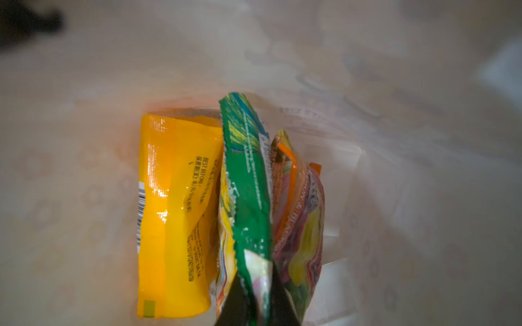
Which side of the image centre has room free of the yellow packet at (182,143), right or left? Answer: Right.
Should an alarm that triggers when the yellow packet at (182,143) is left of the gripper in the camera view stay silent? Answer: No.
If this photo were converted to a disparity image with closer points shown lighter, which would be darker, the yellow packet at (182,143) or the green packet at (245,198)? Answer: The yellow packet.
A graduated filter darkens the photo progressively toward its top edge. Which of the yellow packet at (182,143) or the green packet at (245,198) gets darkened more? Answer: The yellow packet.
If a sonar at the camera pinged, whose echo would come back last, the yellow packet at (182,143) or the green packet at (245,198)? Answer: The yellow packet.
